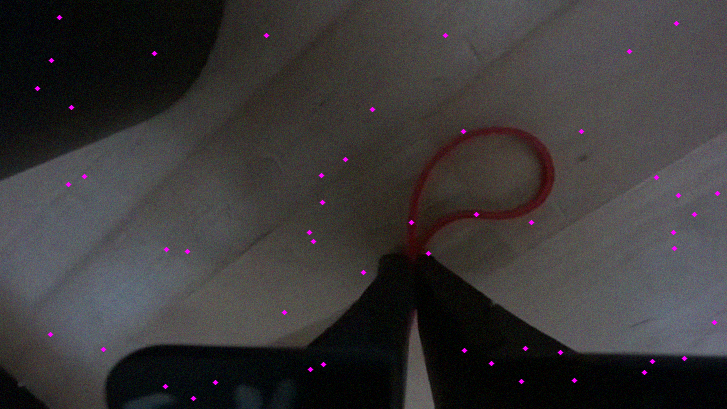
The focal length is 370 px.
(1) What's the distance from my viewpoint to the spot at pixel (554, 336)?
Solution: Looks like 3.7 inches.
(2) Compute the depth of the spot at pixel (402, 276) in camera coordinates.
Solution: About 3.4 inches from the camera.
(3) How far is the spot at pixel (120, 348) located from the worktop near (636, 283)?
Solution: approx 5.4 inches
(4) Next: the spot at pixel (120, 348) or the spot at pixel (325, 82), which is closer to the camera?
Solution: Should be the spot at pixel (325, 82).
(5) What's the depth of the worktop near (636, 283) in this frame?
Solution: Looks like 3.4 inches.
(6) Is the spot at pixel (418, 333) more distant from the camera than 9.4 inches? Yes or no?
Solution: no
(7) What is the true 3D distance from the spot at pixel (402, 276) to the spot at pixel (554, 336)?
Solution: About 1.7 inches.
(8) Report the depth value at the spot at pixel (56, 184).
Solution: About 3.5 inches from the camera.
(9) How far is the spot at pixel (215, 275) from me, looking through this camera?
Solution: 3.7 inches, roughly.
